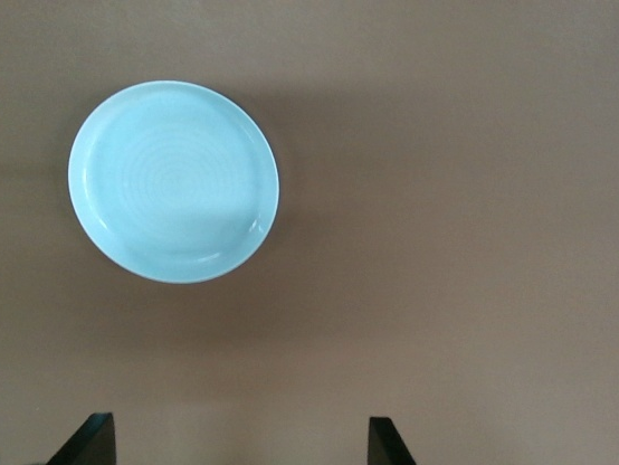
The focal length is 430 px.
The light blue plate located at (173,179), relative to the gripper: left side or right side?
left

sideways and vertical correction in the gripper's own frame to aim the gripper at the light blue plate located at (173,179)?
left by 0.080 m, up by 0.115 m

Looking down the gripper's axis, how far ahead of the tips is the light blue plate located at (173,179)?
approximately 0.252 m

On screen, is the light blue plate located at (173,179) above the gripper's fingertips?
yes

